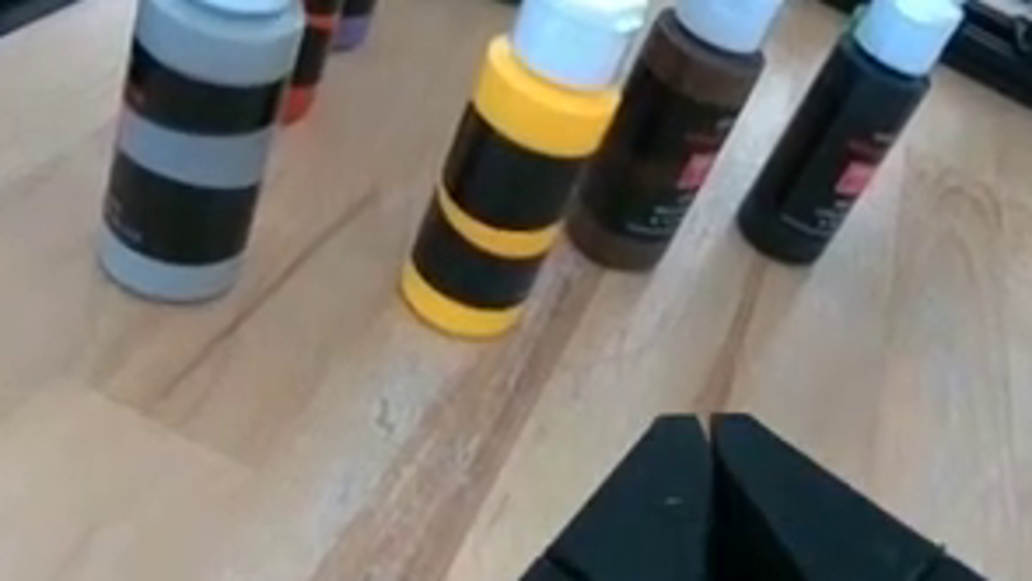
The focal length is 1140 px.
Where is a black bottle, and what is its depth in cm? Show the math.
Position in the image: (869, 89)
Opposite edges: (806, 92), (890, 147)
Apparent size = sqrt((890 - 806)^2 + (147 - 92)^2) = 100 px
Actual size ≈ 3.2 cm
Distance from the camera = focal length * actual size / apparent size = 1140 * 3.2 / 100 = 36.5 cm
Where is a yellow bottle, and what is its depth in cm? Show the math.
Position in the image: (540, 106)
Opposite edges: (464, 123), (578, 167)
Apparent size = sqrt((578 - 464)^2 + (167 - 123)^2) = 122 px
Actual size ≈ 2.9 cm
Distance from the camera = focal length * actual size / apparent size = 1140 * 2.9 / 122 = 27.1 cm
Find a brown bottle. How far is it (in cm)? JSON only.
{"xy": [697, 71], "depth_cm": 30.7}
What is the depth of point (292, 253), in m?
0.298
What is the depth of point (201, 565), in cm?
22.0
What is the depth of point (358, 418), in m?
0.263
